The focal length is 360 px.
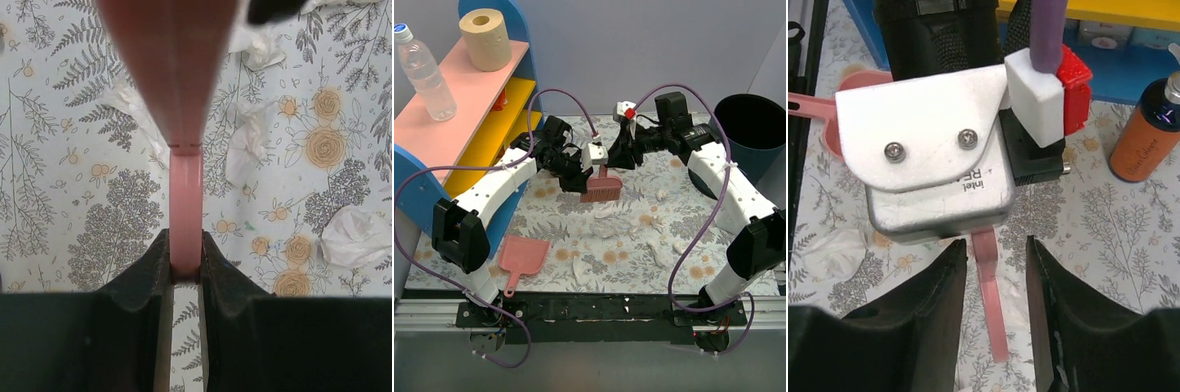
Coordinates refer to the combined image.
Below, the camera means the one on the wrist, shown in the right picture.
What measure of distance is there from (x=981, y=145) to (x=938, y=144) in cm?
1.2

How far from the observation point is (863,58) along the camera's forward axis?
545mm

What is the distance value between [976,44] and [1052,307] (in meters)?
0.124

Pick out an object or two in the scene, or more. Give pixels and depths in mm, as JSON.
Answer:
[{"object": "orange pump bottle", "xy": [1160, 130], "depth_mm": 326}]

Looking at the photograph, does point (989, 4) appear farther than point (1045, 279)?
Yes

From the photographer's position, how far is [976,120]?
0.100 metres

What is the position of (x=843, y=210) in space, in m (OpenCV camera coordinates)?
(-0.178, 0.018, 0.460)

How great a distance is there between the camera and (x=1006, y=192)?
0.099 meters

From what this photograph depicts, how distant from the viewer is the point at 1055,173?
0.104m

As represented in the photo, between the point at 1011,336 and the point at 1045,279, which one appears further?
the point at 1011,336

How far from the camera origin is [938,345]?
7.7cm

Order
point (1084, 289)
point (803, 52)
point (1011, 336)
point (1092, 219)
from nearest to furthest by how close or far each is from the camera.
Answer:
point (1084, 289) → point (1011, 336) → point (1092, 219) → point (803, 52)

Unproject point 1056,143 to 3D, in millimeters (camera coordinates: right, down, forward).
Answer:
(20, -14, 98)

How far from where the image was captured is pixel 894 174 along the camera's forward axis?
3.77 inches

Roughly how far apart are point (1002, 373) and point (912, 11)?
0.353 meters

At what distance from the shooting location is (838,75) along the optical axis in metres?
0.538

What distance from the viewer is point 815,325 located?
0.112 ft

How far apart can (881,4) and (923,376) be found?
15.4 centimetres
